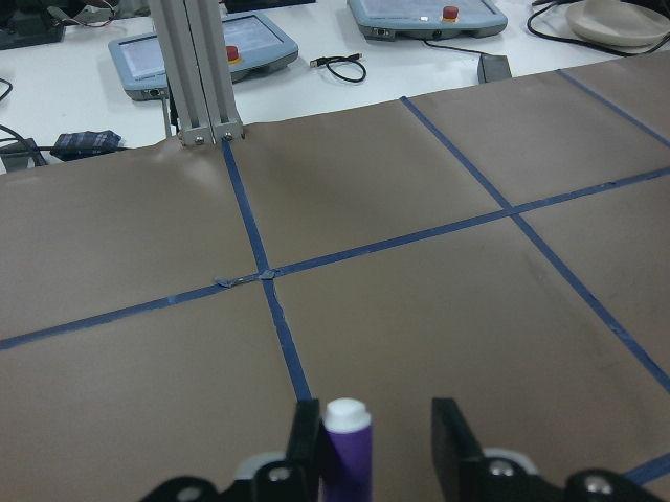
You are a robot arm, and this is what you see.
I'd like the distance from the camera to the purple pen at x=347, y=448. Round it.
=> Somewhere near 6 in.
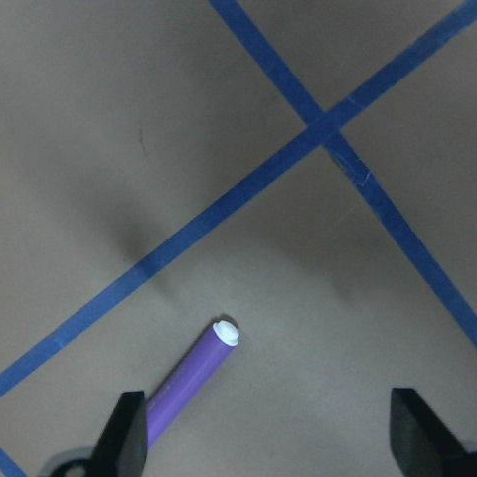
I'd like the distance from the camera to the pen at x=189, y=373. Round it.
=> Somewhere near 9 in.
